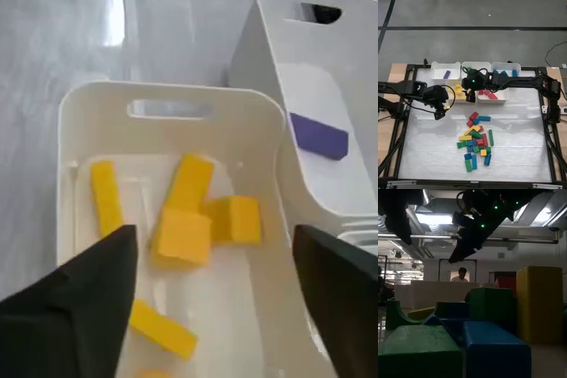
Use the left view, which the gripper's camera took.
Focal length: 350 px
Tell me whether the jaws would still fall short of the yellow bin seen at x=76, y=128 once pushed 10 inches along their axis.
no
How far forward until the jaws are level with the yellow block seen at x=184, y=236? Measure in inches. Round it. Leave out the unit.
4
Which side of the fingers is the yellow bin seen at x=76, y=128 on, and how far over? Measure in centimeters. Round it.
left 7
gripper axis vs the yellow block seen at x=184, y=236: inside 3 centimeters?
no
